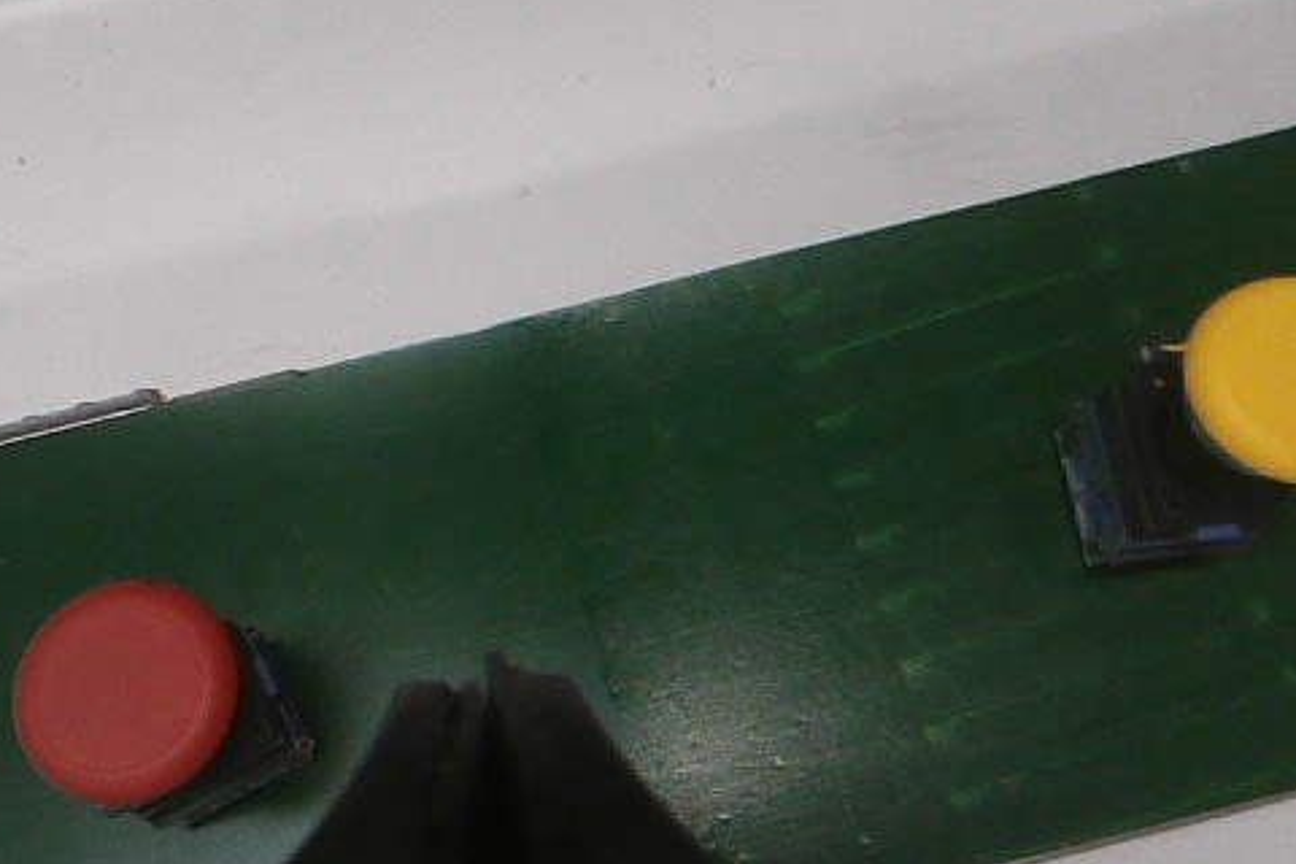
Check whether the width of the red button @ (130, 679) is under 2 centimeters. no
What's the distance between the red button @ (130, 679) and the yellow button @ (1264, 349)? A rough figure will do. Around 23 centimeters, point to point.
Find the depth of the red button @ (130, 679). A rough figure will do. Close to 25 centimeters.
